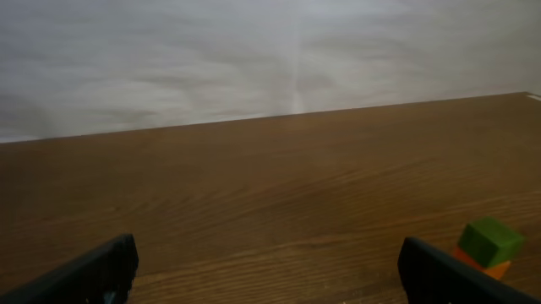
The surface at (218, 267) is 0.000 metres above the table.
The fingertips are 0.181 metres off the table.
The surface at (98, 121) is 0.025 metres above the table.
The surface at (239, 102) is 0.041 metres above the table.
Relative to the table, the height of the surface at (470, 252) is 0.069 metres.
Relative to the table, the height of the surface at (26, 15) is 0.226 metres.
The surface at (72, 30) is 0.202 metres above the table.
